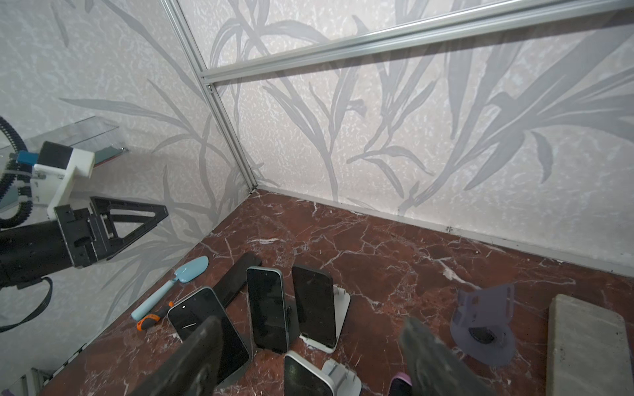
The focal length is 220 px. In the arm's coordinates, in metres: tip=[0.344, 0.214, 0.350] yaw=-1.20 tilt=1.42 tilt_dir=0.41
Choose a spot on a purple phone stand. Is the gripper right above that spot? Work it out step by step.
Purple phone stand: pixel (483, 336)
Spot straight below the gripper: below the picture
Error right in the picture ≈ 0.198 m
Error up in the picture ≈ 0.126 m
Picture right, in the arm's axes = (cos(yaw), sin(yaw)) = (cos(-1.20), sin(-1.20)) = (0.362, -0.932)
Picture up, in the arm's axes = (-sin(yaw), cos(yaw)) = (0.932, 0.362)
Move = error right × picture right + error up × picture up = 0.198 × (0.362, -0.932) + 0.126 × (0.932, 0.362) = (0.189, -0.139) m
Goal = tip + move = (0.344, 0.214) + (0.189, -0.139) = (0.533, 0.075) m
Length of the move = √(0.189² + (-0.139)²) = 0.235 m
Lined up (within 0.02 m)? 0.235 ≥ 0.02, so no
